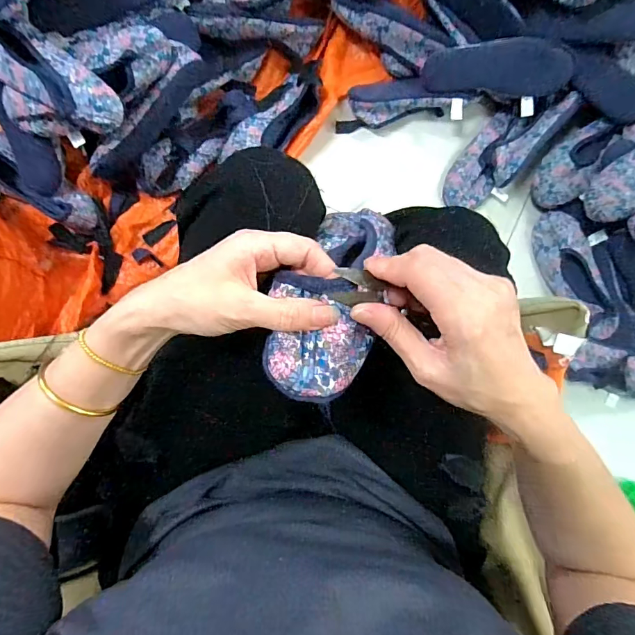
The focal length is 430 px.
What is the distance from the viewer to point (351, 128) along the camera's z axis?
2.791 feet

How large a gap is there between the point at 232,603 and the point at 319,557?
6.7 cm

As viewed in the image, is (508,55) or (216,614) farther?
(508,55)

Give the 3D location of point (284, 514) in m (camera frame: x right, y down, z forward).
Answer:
(-0.026, 0.153, 0.336)

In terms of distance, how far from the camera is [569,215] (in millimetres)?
844

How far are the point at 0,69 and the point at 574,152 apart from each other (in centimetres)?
97.1

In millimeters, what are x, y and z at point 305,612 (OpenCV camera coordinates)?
(-7, 162, 237)

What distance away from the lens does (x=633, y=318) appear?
854 millimetres

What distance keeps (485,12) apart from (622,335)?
2.194 feet

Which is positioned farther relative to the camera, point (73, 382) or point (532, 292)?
point (532, 292)

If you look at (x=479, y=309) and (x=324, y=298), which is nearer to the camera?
(x=479, y=309)

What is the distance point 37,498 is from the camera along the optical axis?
31.6 centimetres

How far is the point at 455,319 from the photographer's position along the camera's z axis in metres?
0.24

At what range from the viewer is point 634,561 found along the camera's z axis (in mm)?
313

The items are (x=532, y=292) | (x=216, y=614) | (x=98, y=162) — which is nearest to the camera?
(x=216, y=614)

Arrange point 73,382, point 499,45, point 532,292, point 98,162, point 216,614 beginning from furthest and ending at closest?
point 532,292, point 499,45, point 98,162, point 73,382, point 216,614

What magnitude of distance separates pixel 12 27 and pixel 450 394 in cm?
69.6

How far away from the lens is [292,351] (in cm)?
26.5

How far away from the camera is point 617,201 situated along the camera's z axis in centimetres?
76.3

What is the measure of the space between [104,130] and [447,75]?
0.61 m

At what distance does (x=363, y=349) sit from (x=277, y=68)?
0.72 meters

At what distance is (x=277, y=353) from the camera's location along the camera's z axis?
26.7 centimetres

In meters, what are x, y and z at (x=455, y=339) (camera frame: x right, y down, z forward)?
(0.077, 0.012, 0.241)
